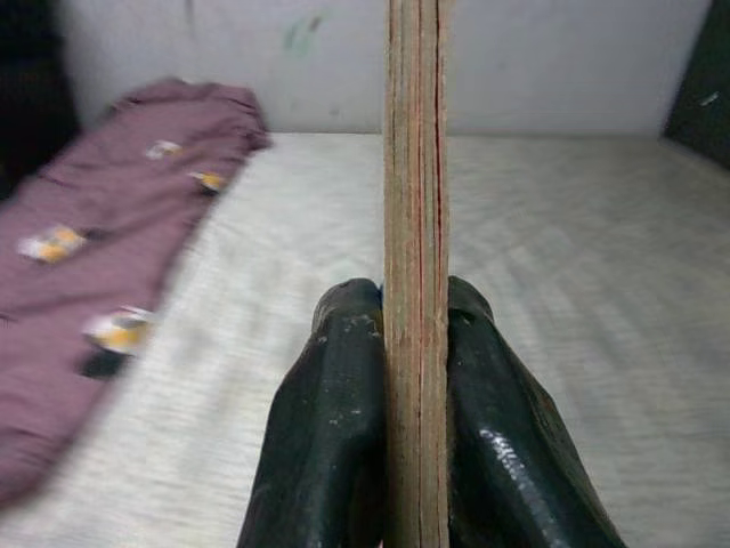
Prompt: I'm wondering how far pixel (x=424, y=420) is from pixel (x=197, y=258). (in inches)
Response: 32.2 inches

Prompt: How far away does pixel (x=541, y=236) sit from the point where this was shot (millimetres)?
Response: 897 millimetres

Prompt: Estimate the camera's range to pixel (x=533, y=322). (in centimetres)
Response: 68.2 centimetres

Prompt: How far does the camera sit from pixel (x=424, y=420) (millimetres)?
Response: 63 millimetres

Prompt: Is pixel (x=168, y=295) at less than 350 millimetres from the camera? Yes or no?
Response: no

